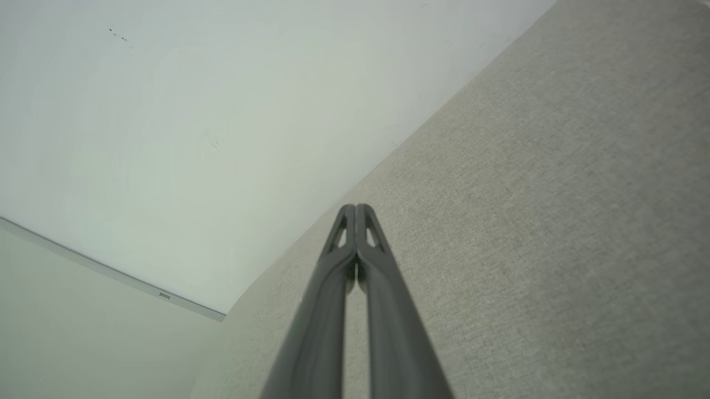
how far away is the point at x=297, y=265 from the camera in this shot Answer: 46.3cm.
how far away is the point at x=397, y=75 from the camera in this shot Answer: 52.4cm.
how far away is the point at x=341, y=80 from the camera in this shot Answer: 53.5cm.
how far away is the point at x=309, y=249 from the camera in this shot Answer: 46.6cm.
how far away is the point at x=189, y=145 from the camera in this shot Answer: 63.3cm.
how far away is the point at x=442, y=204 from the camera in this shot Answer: 25.7cm.
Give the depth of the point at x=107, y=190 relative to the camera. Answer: 72.8cm.
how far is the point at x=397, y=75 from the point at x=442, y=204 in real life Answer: 36.2cm.
